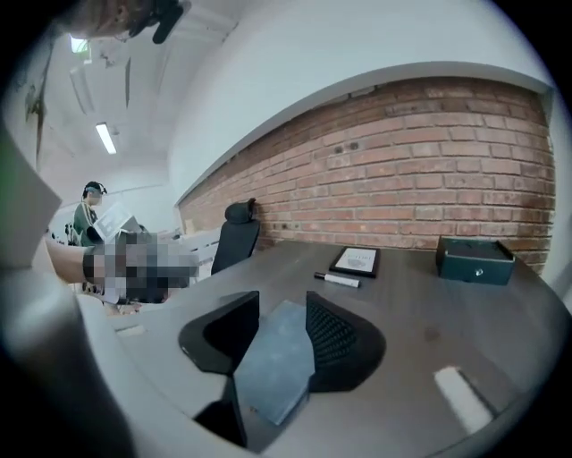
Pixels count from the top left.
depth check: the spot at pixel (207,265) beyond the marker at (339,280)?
yes
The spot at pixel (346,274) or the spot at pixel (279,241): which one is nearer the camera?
spot at pixel (346,274)
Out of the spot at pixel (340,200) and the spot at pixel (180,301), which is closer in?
spot at pixel (180,301)
